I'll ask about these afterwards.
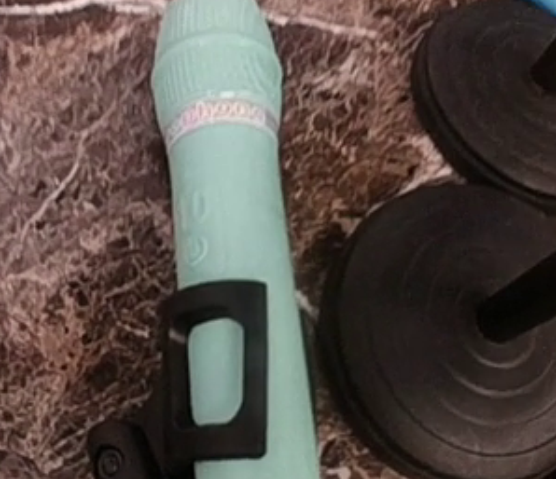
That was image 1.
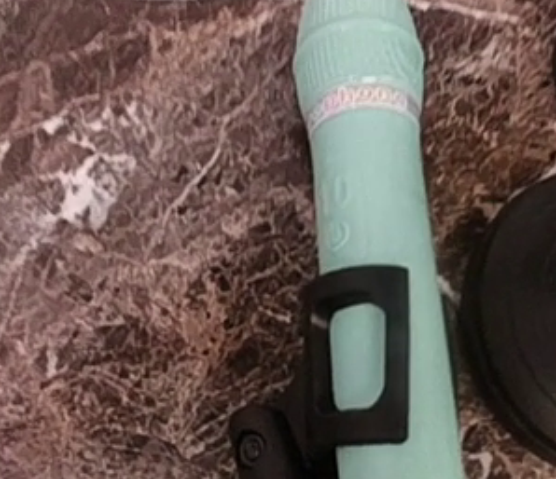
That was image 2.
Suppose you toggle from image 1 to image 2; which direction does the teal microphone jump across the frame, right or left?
Right.
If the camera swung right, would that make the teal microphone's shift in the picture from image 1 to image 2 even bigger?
No.
